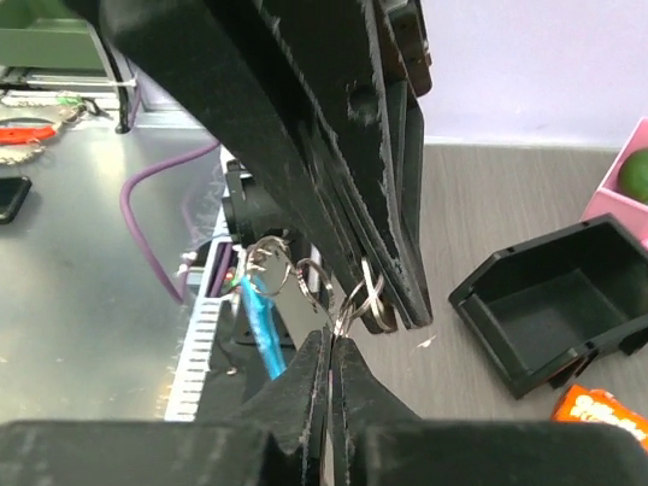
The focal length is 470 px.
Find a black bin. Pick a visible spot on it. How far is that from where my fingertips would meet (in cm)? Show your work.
Where the fingertips would meet: at (330, 346), depth: about 14.9 cm
Black bin: at (576, 294), depth: about 50.3 cm
Ahead = object depth - fingertip depth = 50.3 - 14.9 = 35.4 cm
Right of the fingertips: about 25.7 cm
Down from the fingertips: about -1.2 cm
Total distance = sqrt(ahead^2 + right^2 + down^2) = sqrt(35.4^2 + 25.7^2 + (-1.2)^2) = 43.8 cm
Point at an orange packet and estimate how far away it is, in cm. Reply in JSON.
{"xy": [582, 404], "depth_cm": 40.8}
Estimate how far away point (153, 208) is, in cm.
58.3
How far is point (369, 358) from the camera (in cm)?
46.1
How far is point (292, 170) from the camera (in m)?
0.123
